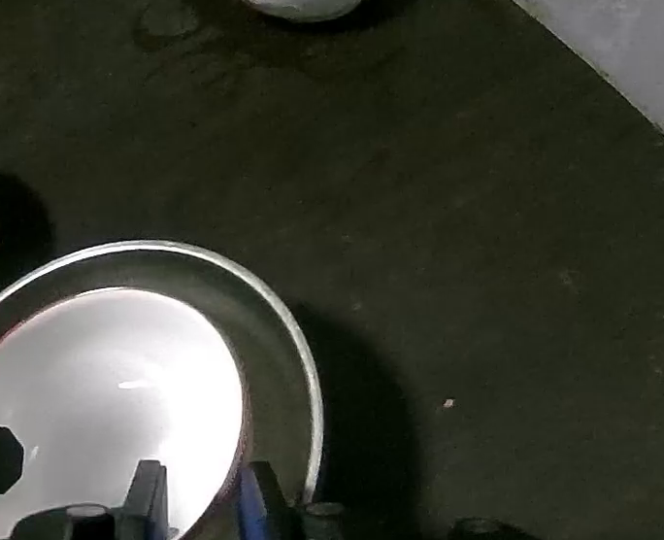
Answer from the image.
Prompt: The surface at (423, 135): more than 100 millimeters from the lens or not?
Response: yes

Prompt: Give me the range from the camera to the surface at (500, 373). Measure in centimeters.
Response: 22.3 centimeters

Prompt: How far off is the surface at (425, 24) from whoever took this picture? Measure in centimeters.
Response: 32.5 centimeters

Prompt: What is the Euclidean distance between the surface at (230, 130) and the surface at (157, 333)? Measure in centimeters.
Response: 14.8 centimeters

